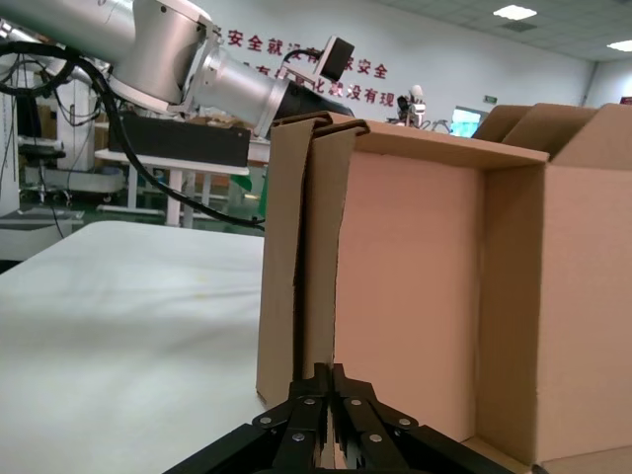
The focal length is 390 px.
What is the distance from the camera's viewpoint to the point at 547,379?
251 mm

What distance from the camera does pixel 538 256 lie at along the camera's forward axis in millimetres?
251

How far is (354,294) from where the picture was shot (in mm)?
239

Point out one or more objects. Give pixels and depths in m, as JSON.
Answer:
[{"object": "box", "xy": [415, 277], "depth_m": 0.257}]

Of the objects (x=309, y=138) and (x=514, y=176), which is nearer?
(x=309, y=138)

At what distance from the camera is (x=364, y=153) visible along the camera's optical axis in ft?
0.776

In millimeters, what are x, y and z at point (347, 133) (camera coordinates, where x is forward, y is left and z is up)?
(166, -12, 45)

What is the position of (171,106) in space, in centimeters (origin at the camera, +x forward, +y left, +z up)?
(39.3, 15.0, 13.5)

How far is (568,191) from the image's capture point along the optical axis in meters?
0.252

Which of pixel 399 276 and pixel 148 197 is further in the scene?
pixel 148 197

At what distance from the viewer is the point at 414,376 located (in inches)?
10.19

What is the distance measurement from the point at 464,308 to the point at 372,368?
0.280ft

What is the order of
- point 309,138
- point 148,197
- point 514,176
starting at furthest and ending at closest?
point 148,197 → point 514,176 → point 309,138

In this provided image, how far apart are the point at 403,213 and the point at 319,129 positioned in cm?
9.1

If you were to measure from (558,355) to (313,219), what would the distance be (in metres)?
0.194

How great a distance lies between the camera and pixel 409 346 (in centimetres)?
25.7

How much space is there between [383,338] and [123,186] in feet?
14.639

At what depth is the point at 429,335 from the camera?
0.866ft
